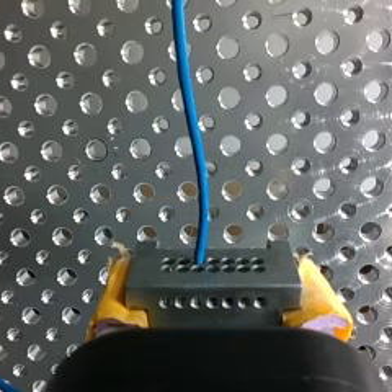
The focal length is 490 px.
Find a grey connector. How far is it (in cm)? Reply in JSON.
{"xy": [213, 271], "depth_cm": 12.2}
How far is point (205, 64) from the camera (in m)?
0.206
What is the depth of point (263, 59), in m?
0.204
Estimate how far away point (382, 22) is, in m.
0.197
